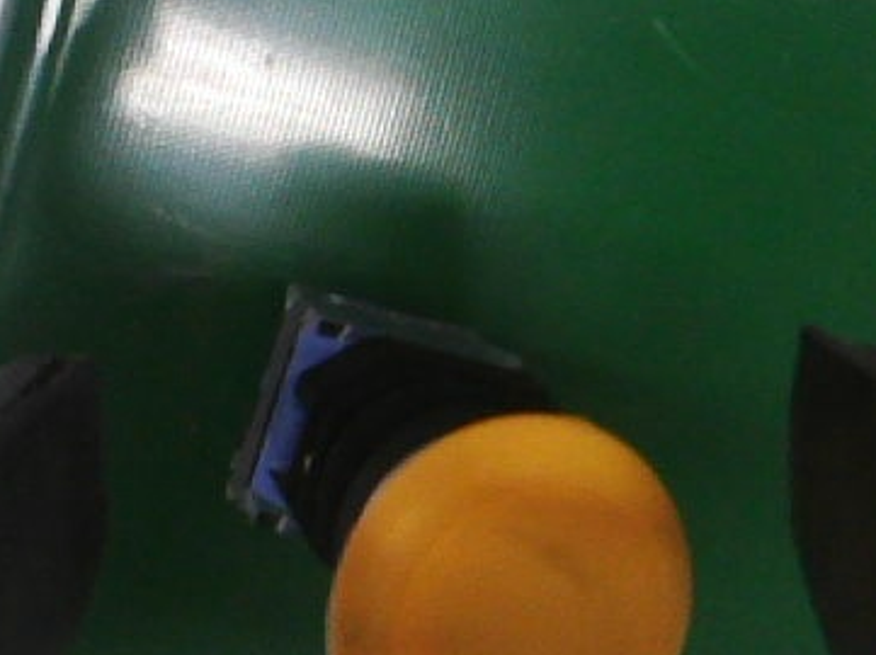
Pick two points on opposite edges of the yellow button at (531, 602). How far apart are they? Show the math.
Physical size ≈ 3.6 cm
Opposite edges: (331, 602), (690, 602)
Apparent size = 690 - 331 = 359 px
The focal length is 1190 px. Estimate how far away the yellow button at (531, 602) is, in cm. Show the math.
Depth = focal length · physical size / apparent size = 1190 · 3.6 / 359 = 11.9 cm
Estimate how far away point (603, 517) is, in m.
0.115
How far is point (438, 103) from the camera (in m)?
0.187
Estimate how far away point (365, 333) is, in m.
0.166
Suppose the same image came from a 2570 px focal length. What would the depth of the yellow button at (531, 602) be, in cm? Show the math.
Depth = focal length · physical size / apparent size = 2570 · 3.6 / 359 = 25.8 cm
